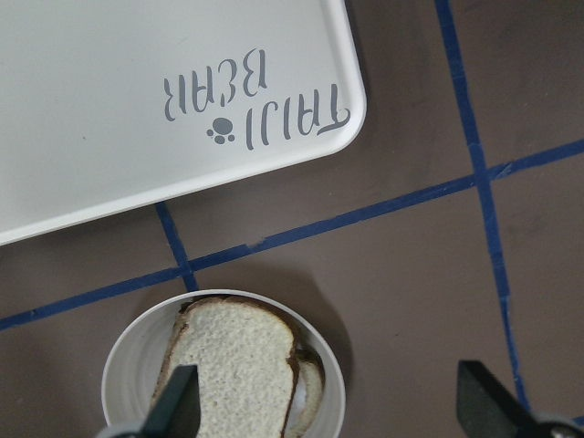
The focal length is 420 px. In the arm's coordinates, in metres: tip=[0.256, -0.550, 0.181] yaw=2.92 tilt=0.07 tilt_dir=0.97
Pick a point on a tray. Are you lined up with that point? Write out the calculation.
Tray: at (140, 102)
Where the gripper would land: (314, 251)
Gap right in the picture: about -0.127 m
Gap up in the picture: about 0.119 m
Picture right, in the arm's axes = (cos(yaw), sin(yaw)) = (cos(2.92), sin(2.92)) = (-0.976, 0.220)
Picture up, in the arm's axes = (-sin(yaw), cos(yaw)) = (-0.220, -0.976)
Move = gap right * picture right + gap up * picture up = -0.127 * (-0.976, 0.220) + 0.119 * (-0.220, -0.976) = (0.098, -0.144) m
Goal = tip + move = (0.256, -0.550) + (0.098, -0.144) = (0.354, -0.694) m
Length of the move = sqrt(0.098^2 + (-0.144)^2) = 0.174 m
Lined up (within 0.02 m)? 0.174 >= 0.02, so no
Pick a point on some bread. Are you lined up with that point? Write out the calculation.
Bread: at (240, 344)
Where the gripper would land: (314, 251)
Gap right in the picture: about -0.058 m
Gap up in the picture: about -0.064 m
Picture right, in the arm's axes = (cos(yaw), sin(yaw)) = (cos(2.92), sin(2.92)) = (-0.976, 0.220)
Picture up, in the arm's axes = (-sin(yaw), cos(yaw)) = (-0.220, -0.976)
Move = gap right * picture right + gap up * picture up = -0.058 * (-0.976, 0.220) + (-0.064) * (-0.220, -0.976) = (0.071, 0.050) m
Goal = tip + move = (0.256, -0.550) + (0.071, 0.050) = (0.327, -0.500) m
Length of the move = sqrt(0.071^2 + 0.050^2) = 0.087 m
Lined up (within 0.02 m)? 0.087 >= 0.02, so no
